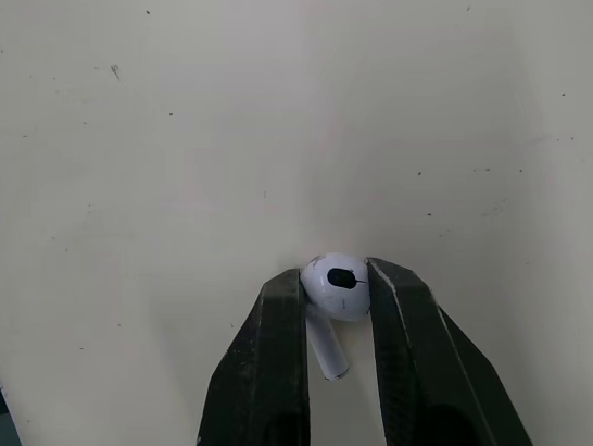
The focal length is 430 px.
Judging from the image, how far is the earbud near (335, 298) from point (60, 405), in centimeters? 8.1cm
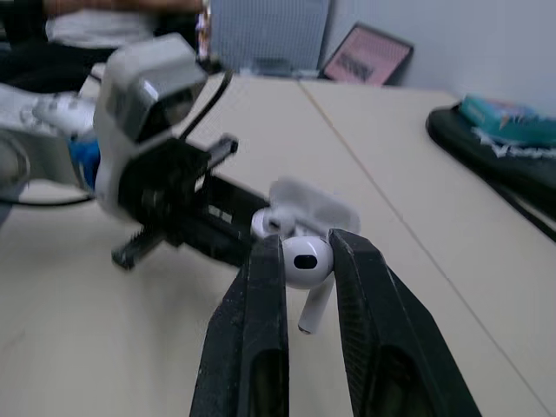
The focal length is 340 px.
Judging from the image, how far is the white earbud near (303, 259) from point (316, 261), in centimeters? 0.4cm
